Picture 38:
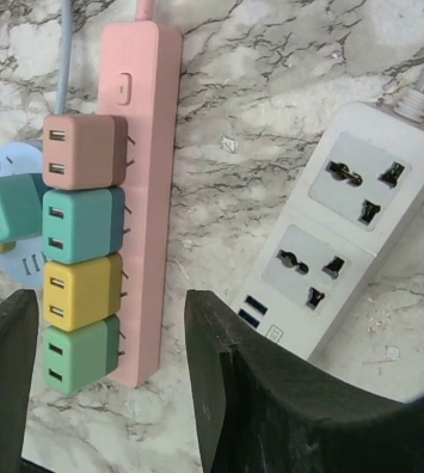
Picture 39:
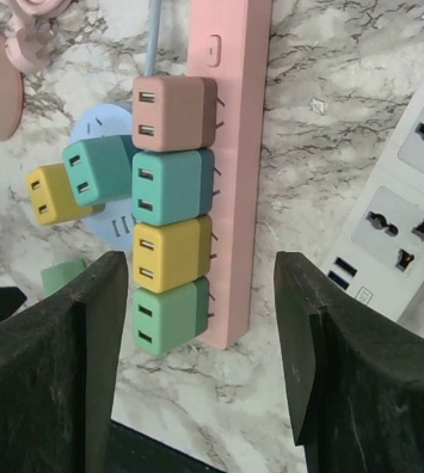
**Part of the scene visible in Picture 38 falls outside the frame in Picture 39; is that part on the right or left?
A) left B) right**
B

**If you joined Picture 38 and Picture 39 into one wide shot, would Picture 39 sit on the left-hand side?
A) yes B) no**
A

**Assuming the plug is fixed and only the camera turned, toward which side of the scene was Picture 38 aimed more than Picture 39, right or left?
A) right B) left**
A

